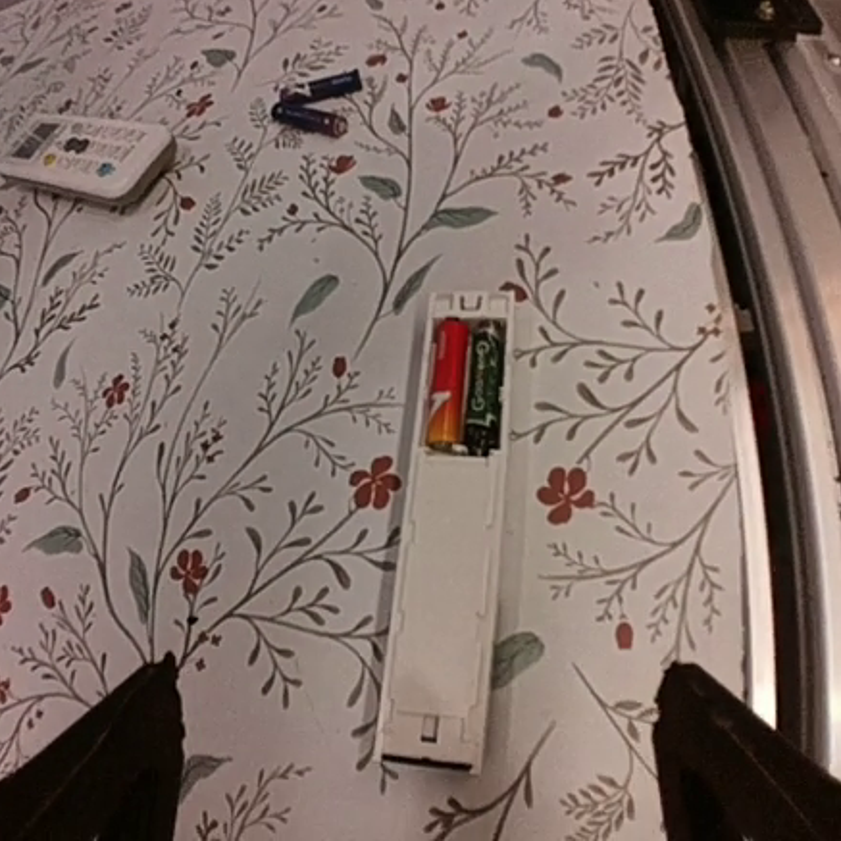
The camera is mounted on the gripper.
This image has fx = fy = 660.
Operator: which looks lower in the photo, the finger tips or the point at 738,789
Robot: the point at 738,789
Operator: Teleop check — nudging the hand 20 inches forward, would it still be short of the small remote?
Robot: no
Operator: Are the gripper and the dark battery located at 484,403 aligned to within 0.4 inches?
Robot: no
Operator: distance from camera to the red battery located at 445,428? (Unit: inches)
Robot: 7.8
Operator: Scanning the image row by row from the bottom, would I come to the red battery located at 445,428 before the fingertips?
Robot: no
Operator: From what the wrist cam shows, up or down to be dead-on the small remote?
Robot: up
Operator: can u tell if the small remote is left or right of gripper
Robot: left
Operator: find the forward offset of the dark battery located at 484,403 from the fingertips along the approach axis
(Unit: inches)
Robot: 4.5
